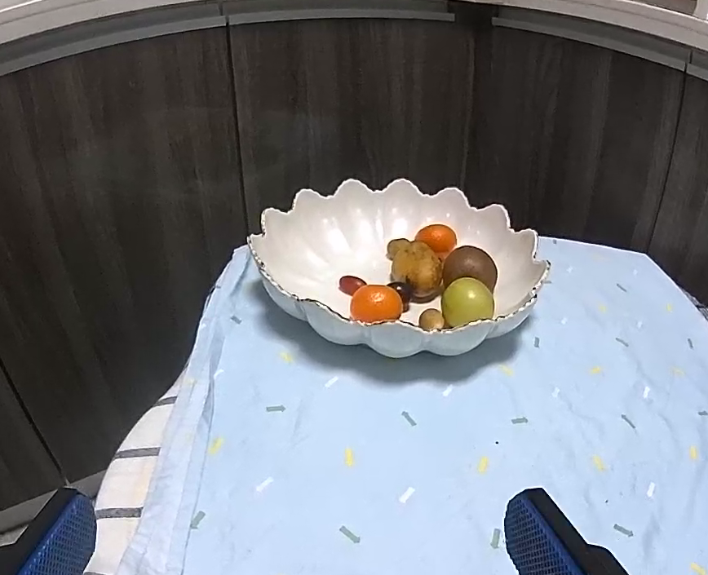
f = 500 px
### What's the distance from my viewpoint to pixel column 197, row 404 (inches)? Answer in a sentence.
Pixel column 197, row 404 sits 14.5 inches from the camera.

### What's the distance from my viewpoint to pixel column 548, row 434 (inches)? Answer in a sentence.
Pixel column 548, row 434 sits 14.2 inches from the camera.

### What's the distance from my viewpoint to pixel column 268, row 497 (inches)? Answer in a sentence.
Pixel column 268, row 497 sits 12.0 inches from the camera.

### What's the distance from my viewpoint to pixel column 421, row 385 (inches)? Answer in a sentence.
Pixel column 421, row 385 sits 16.0 inches from the camera.

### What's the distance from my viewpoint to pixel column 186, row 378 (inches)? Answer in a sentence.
Pixel column 186, row 378 sits 15.6 inches from the camera.

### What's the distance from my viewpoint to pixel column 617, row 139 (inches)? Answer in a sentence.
Pixel column 617, row 139 sits 25.0 inches from the camera.

